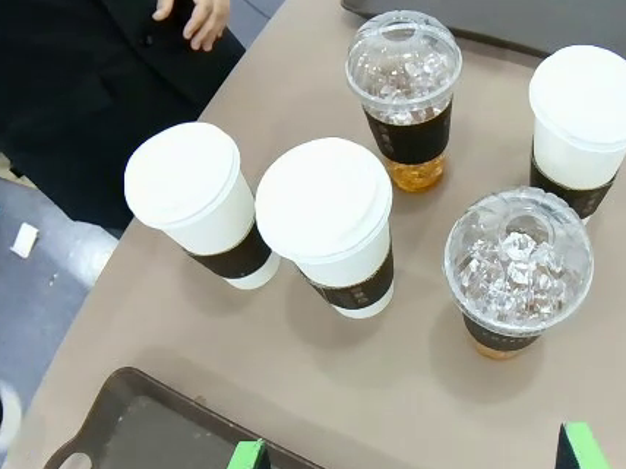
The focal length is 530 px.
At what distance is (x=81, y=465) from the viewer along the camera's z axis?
0.455m

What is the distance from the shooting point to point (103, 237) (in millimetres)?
1765

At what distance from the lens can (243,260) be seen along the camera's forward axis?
1.483 feet

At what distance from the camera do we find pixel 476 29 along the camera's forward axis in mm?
589

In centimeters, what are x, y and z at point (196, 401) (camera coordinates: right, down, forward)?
(-10.9, 15.2, 46.5)

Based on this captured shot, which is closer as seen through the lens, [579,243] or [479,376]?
[579,243]

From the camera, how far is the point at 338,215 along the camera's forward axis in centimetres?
32.3

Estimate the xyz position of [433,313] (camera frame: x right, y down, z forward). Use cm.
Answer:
(10.5, 6.8, 45.0)

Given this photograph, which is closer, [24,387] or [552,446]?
[552,446]

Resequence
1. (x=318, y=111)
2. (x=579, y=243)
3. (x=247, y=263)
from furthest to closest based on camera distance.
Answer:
(x=318, y=111)
(x=247, y=263)
(x=579, y=243)

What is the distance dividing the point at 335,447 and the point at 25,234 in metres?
1.872

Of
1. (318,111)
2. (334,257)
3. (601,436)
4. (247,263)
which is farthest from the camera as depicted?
(318,111)

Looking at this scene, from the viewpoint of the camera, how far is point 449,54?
38.2cm

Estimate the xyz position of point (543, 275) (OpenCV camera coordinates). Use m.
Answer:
(0.133, 0.022, 0.286)

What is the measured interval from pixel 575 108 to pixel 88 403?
20.11 inches

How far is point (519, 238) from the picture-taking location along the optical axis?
0.958 ft

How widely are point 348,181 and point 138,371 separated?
274 mm

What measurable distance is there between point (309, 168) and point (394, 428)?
0.224 meters

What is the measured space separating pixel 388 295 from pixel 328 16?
0.403 metres

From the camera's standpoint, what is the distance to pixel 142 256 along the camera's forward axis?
1.827 ft

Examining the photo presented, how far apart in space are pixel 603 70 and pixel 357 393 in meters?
0.323

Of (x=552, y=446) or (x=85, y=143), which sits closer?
(x=552, y=446)

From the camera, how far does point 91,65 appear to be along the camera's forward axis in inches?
22.37
